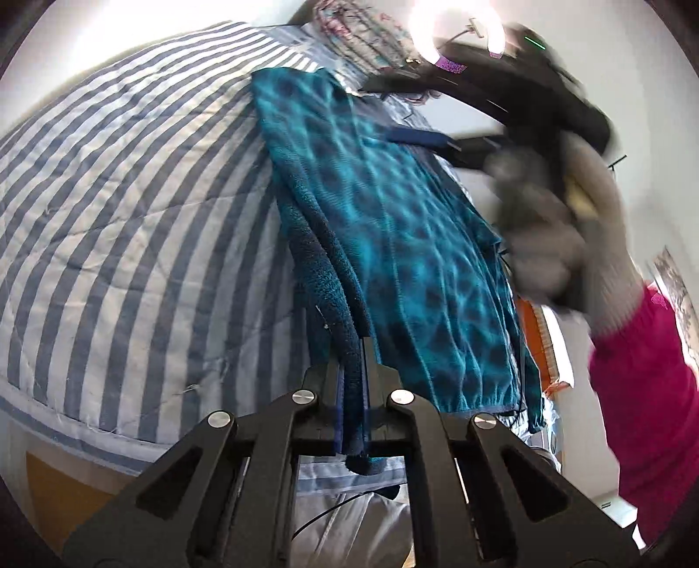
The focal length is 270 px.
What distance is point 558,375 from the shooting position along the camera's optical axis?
53.28 inches

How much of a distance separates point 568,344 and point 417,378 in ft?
11.87

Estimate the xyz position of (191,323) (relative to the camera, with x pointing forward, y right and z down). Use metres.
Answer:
(0.140, -0.097, 0.027)

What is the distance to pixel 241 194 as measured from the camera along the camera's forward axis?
0.678 feet

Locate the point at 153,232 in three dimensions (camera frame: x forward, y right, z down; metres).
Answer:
(0.138, -0.129, -0.030)

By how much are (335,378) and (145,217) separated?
0.521 ft

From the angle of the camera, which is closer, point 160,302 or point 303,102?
point 160,302

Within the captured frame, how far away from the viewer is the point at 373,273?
0.880 feet

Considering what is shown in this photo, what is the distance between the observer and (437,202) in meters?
0.53

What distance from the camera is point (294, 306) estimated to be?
0.657ft

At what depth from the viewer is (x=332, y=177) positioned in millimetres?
283

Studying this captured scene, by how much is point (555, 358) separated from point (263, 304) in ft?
6.67

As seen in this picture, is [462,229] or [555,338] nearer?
[462,229]

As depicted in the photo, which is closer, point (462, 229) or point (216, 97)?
point (216, 97)

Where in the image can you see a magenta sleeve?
[642,393]

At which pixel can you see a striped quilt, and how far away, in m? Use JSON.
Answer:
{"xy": [130, 209], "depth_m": 0.129}

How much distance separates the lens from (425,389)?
0.722 feet

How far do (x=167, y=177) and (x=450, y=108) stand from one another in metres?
1.96

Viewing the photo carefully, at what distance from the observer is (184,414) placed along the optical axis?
0.372ft
